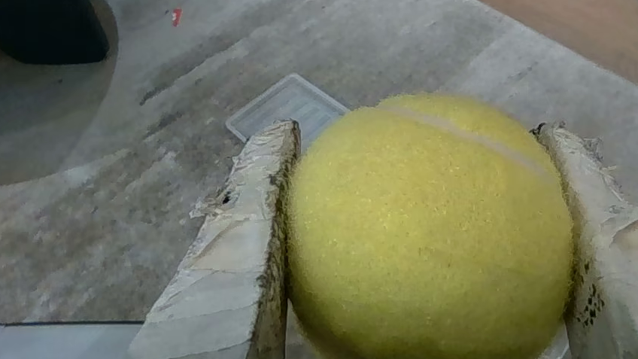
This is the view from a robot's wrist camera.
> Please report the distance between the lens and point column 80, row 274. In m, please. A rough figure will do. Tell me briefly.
The z-distance from the camera to point column 80, row 274 is 0.85 metres.
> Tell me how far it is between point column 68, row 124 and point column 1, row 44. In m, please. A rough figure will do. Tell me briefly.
The distance from point column 68, row 124 to point column 1, row 44 is 0.27 metres.
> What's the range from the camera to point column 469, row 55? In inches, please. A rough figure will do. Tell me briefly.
Point column 469, row 55 has a depth from the camera of 38 inches.
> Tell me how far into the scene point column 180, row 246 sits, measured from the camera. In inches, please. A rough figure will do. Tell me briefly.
The range from the camera to point column 180, row 246 is 33 inches.
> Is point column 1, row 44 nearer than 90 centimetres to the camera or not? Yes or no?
No.
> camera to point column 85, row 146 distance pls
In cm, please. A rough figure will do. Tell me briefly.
Point column 85, row 146 sits 101 centimetres from the camera.
